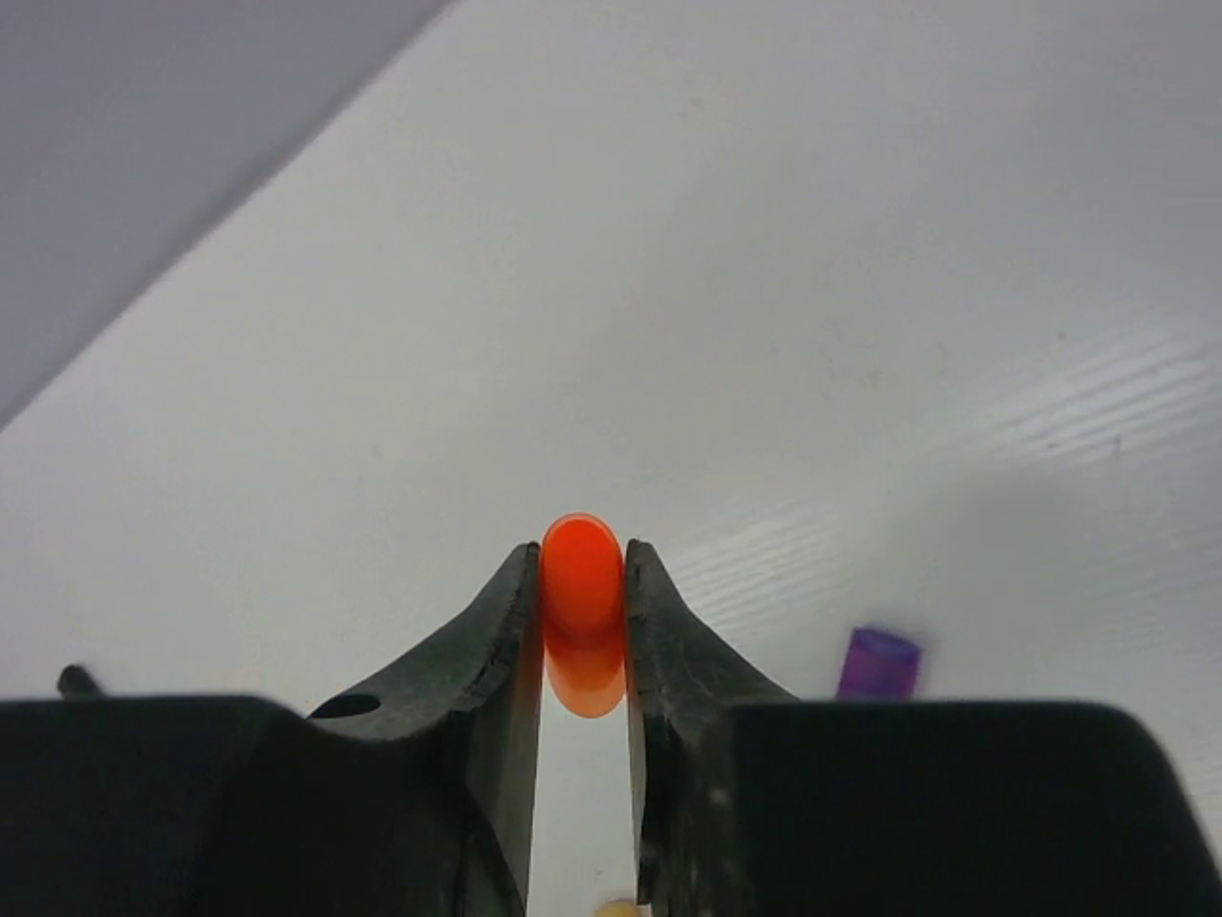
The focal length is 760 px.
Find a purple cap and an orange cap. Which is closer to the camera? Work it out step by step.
Purple cap: pixel (881, 669), depth ≈ 26.7 cm
Orange cap: pixel (579, 562), depth ≈ 13.5 cm
Comparison: 13.5 < 26.7
Closer to the camera: orange cap
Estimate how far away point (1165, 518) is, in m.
0.242
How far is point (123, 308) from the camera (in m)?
0.525
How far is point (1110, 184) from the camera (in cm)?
25.1
